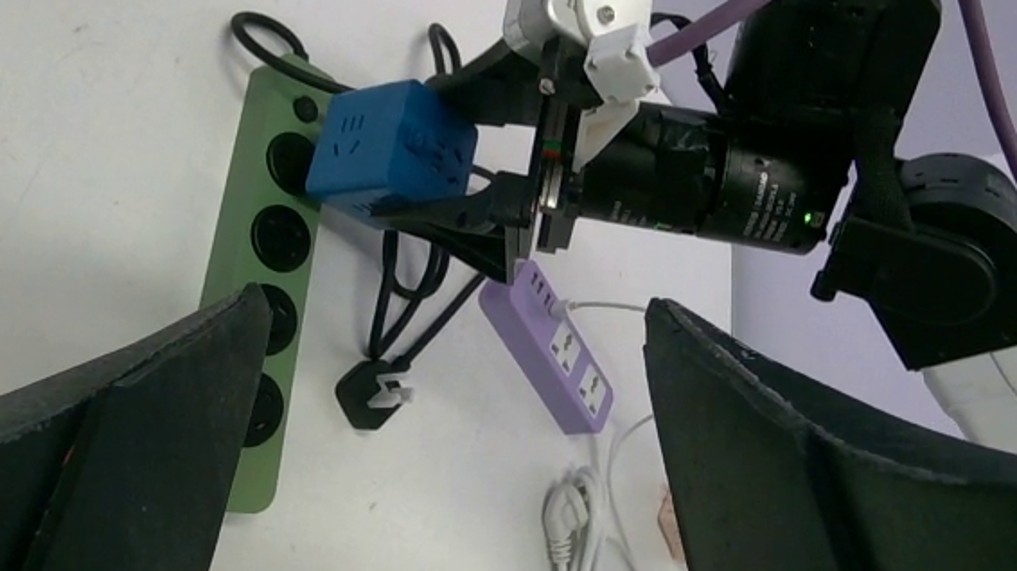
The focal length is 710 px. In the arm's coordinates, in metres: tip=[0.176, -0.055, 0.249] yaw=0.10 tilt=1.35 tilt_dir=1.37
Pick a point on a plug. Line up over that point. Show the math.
Plug: pixel (390, 157)
Going straight down, the gripper lands at: (10, 377)
Error right in the image ≈ 0.100 m
Error up in the image ≈ 0.106 m
Image right, in the arm's axes = (cos(yaw), sin(yaw)) = (cos(0.10), sin(0.10)) = (0.995, 0.100)
Image up, in the arm's axes = (-sin(yaw), cos(yaw)) = (-0.100, 0.995)
Move = error right * image right + error up * image up = 0.100 * (0.995, 0.100) + 0.106 * (-0.100, 0.995) = (0.089, 0.115) m
Target = tip + move = (0.176, -0.055) + (0.089, 0.115) = (0.265, 0.060) m
Distance to move = sqrt(0.089^2 + 0.115^2) = 0.145 m
Already lined up (within 0.02 m)? 0.145 >= 0.02, so no
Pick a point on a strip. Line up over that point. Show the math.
Strip: pixel (282, 320)
Going straight down, the gripper lands at: (10, 377)
Error right in the image ≈ 0.110 m
Error up in the image ≈ 0.038 m
Image right, in the arm's axes = (cos(yaw), sin(yaw)) = (cos(0.10), sin(0.10)) = (0.995, 0.100)
Image up, in the arm's axes = (-sin(yaw), cos(yaw)) = (-0.100, 0.995)
Move = error right * image right + error up * image up = 0.110 * (0.995, 0.100) + 0.038 * (-0.100, 0.995) = (0.106, 0.049) m
Target = tip + move = (0.176, -0.055) + (0.106, 0.049) = (0.282, -0.006) m
Distance to move = sqrt(0.106^2 + 0.049^2) = 0.117 m
Already lined up (within 0.02 m)? 0.117 >= 0.02, so no
